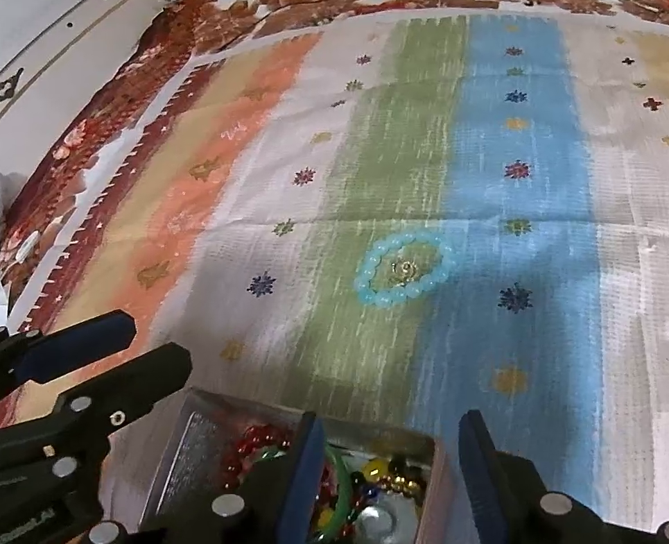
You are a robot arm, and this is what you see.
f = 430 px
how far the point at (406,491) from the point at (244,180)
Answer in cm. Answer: My estimate is 33.0 cm.
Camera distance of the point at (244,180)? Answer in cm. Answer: 42.4 cm or so.
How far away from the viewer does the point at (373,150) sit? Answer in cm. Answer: Close to 38.8 cm.
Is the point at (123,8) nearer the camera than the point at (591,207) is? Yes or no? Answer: No.
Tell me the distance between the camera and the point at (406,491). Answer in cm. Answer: 20.9 cm or so.
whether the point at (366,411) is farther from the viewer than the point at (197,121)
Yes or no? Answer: No.
